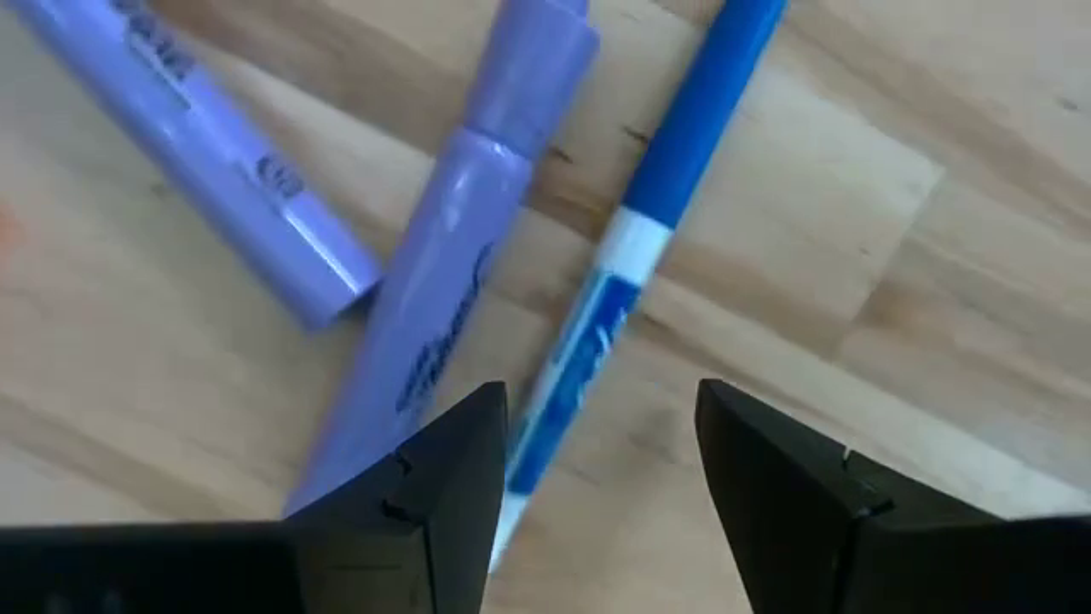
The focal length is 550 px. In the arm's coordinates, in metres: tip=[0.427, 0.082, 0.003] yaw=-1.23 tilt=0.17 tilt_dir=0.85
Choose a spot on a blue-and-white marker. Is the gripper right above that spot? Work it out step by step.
Blue-and-white marker: pixel (682, 154)
Where the gripper would land: (610, 382)
Offset right in the picture ~ 0.012 m
Offset up in the picture ~ 0.047 m
Picture right, in the arm's axes = (cos(yaw), sin(yaw)) = (cos(-1.23), sin(-1.23)) = (0.334, -0.942)
Picture up, in the arm's axes = (-sin(yaw), cos(yaw)) = (0.942, 0.334)
Move = offset right * picture right + offset up * picture up = 0.012 * (0.334, -0.942) + 0.047 * (0.942, 0.334) = (0.048, 0.004) m
Target = tip + move = (0.427, 0.082) + (0.048, 0.004) = (0.475, 0.086) m
Length of the move = sqrt(0.048**2 + 0.004**2) = 0.048 m
Lined up (within 0.02 m)? 0.048 >= 0.02, so no
